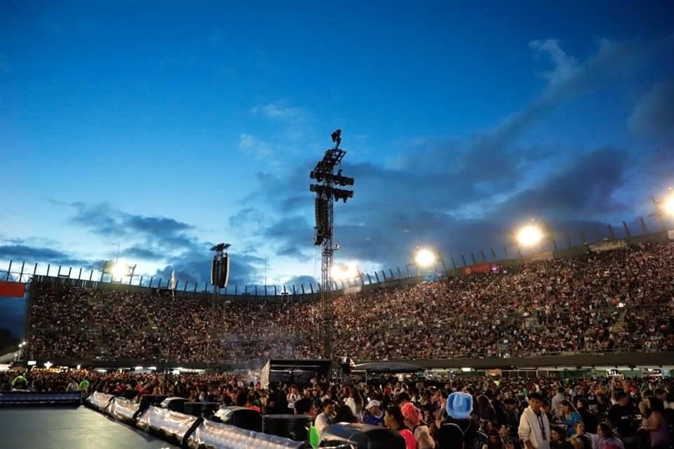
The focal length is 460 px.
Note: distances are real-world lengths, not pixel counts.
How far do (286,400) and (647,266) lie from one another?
34.5 meters

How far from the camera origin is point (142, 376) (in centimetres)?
3142

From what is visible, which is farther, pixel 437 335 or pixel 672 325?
pixel 437 335

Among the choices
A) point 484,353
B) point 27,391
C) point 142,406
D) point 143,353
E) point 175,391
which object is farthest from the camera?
point 143,353

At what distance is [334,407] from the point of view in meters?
7.60

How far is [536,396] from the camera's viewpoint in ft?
22.3

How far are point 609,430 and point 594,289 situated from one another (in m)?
34.4

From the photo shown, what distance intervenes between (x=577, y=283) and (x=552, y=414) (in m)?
30.0

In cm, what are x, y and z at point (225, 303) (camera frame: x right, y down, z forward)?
(-1533, 1081, 6291)

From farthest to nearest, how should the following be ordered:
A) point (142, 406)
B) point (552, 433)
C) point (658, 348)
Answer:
point (658, 348)
point (142, 406)
point (552, 433)

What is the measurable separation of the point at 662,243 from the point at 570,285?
8434 millimetres

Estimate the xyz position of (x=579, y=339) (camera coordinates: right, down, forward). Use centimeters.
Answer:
(1689, 804, 3198)

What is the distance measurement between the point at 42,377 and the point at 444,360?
28.1 m

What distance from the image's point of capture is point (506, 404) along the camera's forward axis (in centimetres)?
1209

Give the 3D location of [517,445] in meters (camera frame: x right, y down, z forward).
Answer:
(2.69, 3.29, 6.86)

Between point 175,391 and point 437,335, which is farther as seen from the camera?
point 437,335

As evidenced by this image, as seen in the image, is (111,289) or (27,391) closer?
(27,391)

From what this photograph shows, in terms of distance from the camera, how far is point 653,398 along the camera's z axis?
22.0 feet

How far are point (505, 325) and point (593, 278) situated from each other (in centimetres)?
818

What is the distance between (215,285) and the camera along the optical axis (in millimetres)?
45344

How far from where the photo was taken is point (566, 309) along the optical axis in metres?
35.6

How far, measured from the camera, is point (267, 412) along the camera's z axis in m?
11.2

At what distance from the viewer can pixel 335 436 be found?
16.0 feet
